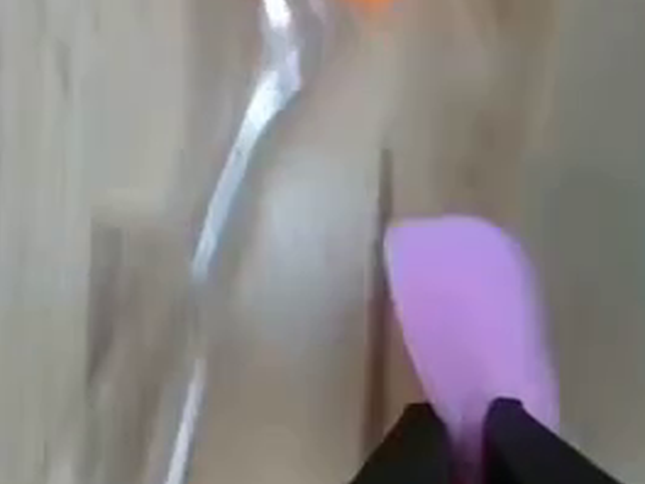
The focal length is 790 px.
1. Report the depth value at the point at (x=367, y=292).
0.122m
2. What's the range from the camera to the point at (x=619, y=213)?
0.118m
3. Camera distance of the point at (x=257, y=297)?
0.124m
